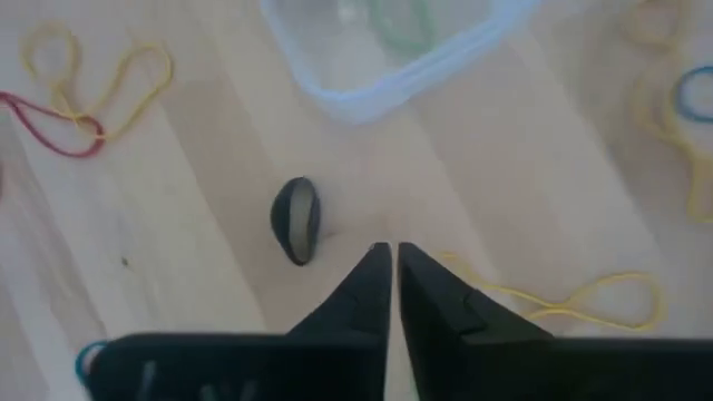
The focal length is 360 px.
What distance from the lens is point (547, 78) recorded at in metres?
0.225

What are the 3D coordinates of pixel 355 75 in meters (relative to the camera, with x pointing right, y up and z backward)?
(0.001, 0.078, -0.228)

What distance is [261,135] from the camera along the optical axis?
228 mm

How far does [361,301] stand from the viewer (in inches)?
2.65

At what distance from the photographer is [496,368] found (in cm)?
4.4

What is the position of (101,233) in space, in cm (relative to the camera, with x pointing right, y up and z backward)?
(-16.0, -2.2, -22.8)

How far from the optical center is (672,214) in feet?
0.719

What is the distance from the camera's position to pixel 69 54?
0.767 feet

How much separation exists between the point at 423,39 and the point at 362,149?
0.262ft

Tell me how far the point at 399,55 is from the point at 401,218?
103 mm

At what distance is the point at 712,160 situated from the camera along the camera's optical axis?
0.220 meters

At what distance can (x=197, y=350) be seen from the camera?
0.034 metres

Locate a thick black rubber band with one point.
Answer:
(296, 218)

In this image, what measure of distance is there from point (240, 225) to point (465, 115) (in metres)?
0.156

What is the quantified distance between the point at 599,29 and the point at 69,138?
344 mm
